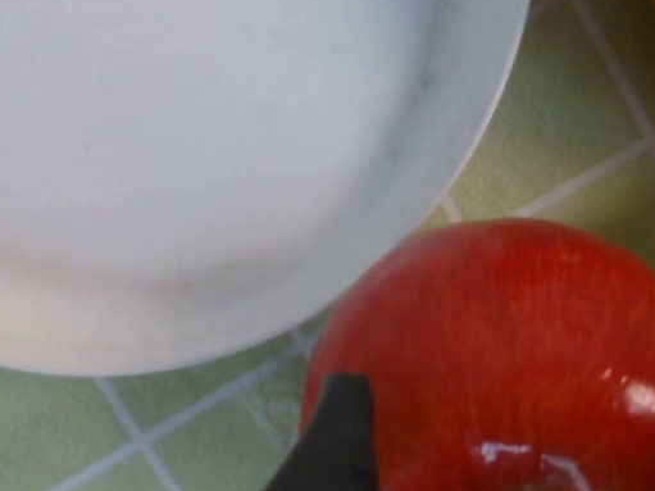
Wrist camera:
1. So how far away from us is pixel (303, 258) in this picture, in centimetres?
18.2 centimetres
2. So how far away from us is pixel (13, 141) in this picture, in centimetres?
18.5 centimetres
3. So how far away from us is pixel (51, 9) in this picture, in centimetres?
18.1 centimetres
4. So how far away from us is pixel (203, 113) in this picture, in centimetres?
18.4 centimetres
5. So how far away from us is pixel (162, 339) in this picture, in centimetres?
17.8 centimetres
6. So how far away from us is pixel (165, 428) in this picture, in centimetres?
19.7 centimetres
